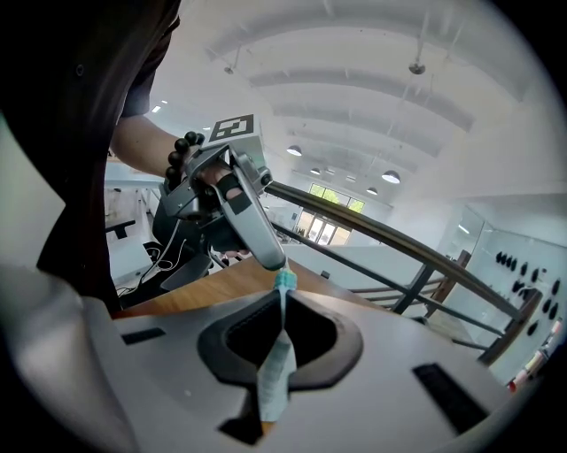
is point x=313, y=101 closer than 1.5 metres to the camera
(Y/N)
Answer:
N
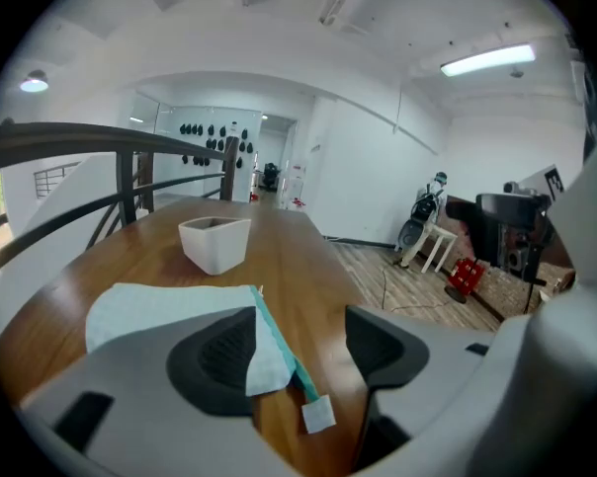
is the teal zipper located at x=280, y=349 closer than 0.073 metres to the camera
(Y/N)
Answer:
N
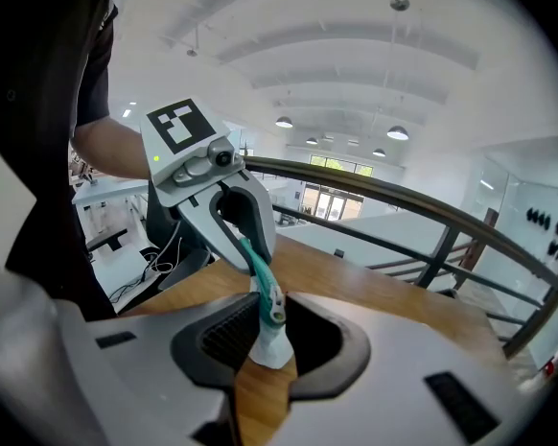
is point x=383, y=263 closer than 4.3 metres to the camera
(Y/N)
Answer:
Y
